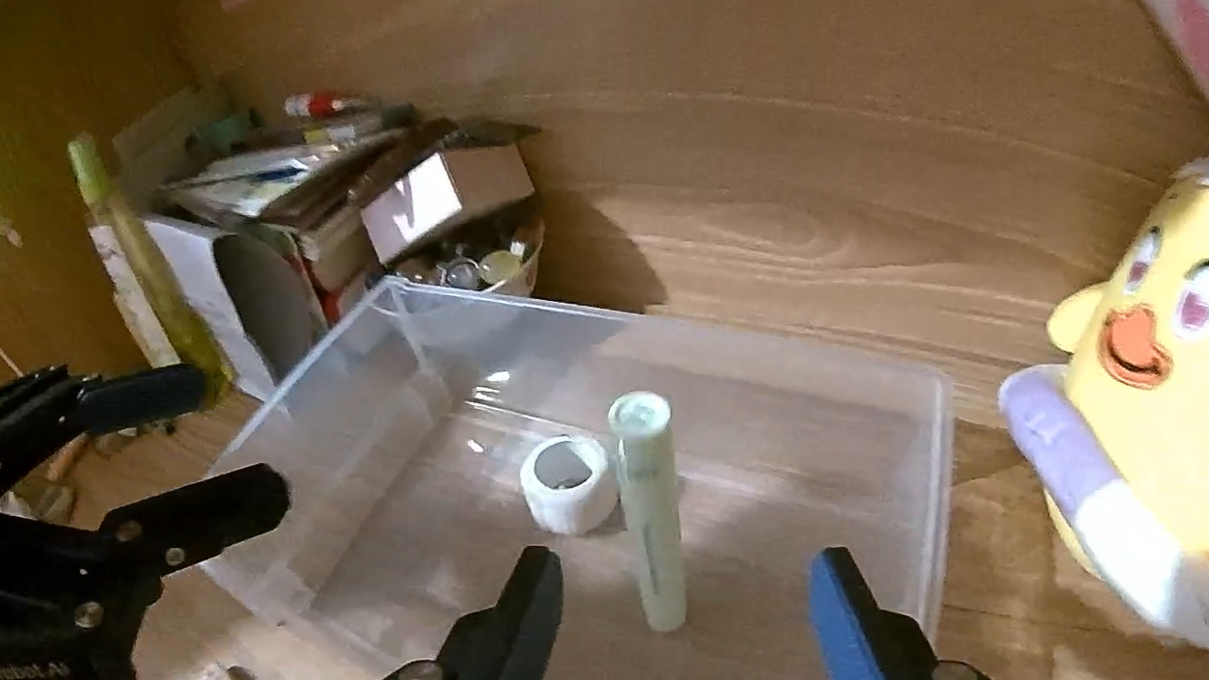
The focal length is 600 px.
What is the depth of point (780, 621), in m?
0.216
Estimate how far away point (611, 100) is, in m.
0.278
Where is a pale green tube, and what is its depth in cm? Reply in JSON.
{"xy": [642, 418], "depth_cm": 14.4}
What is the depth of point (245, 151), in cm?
28.9
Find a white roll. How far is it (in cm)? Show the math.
Pixel: (566, 475)
Endpoints: (554, 438), (583, 534)
Apparent size = sqrt((583 - 554)^2 + (534 - 438)^2) = 100 px
Actual size: about 4.2 cm
Depth = focal length * actual size / apparent size = 600 * 4.2 / 100 = 25.2 cm
